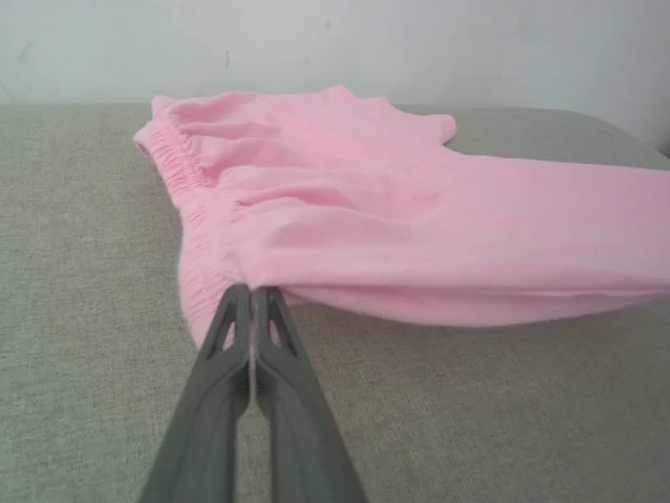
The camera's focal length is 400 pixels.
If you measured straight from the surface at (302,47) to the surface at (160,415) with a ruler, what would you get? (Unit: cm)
48.8
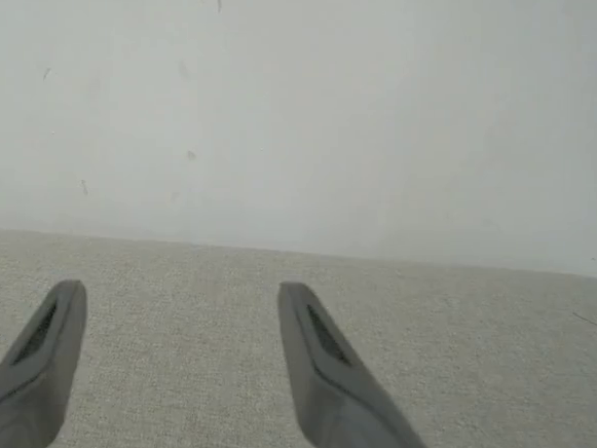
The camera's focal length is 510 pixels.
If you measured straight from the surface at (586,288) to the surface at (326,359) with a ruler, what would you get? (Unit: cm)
46.8
